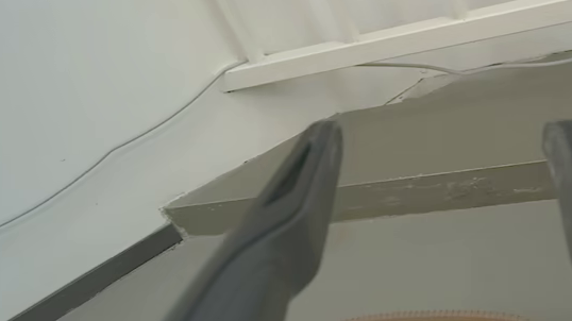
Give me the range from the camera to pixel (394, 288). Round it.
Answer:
From where the picture was taken, pixel (394, 288) is about 73 cm away.
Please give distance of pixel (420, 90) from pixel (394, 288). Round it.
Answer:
Straight-line distance, pixel (420, 90) to pixel (394, 288): 44 cm.
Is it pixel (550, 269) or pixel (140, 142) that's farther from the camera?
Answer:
Depth comparison of pixel (550, 269) and pixel (140, 142): the farther is pixel (140, 142).
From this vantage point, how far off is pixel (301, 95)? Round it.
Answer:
Pixel (301, 95) is at a depth of 105 cm.
